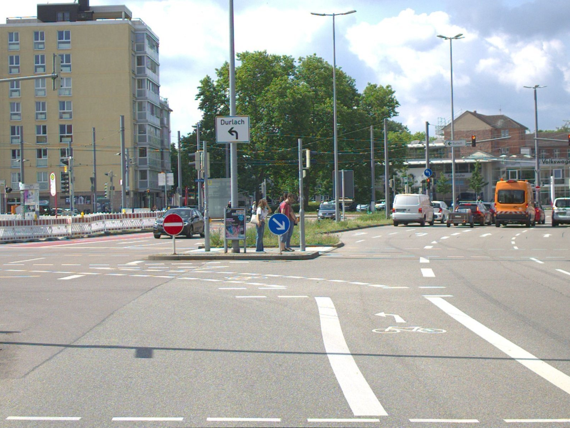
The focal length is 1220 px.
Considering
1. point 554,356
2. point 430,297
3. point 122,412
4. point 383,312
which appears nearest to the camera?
point 122,412

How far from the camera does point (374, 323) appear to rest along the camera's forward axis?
16027 millimetres

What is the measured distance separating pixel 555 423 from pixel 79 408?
3.52 m

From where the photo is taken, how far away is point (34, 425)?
842cm

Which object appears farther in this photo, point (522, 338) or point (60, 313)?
point (60, 313)

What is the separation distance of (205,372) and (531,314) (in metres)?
7.50

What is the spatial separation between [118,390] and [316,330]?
533cm

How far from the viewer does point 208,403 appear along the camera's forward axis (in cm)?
967

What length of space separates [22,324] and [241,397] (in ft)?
20.7

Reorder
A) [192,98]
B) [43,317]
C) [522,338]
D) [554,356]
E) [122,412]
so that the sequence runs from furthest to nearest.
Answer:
1. [192,98]
2. [43,317]
3. [522,338]
4. [554,356]
5. [122,412]

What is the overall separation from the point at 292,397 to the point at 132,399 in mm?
1292

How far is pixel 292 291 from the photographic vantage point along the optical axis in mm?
21154

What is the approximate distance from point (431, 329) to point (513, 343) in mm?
1649

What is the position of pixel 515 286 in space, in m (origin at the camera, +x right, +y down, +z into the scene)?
(4.31, 1.34, 22.89)

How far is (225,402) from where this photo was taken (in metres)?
9.61

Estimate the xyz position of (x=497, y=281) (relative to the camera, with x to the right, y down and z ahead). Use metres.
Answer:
(4.18, 1.32, 24.04)

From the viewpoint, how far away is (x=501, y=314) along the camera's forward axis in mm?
17380

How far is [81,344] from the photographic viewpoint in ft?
44.4

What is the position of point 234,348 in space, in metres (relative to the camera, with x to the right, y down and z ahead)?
(-0.54, 1.43, 13.01)

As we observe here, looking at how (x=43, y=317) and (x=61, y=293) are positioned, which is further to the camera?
(x=61, y=293)

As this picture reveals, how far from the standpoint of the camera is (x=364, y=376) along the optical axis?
36.6ft

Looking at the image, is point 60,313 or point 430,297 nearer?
point 60,313

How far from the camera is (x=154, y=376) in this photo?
11.0 metres
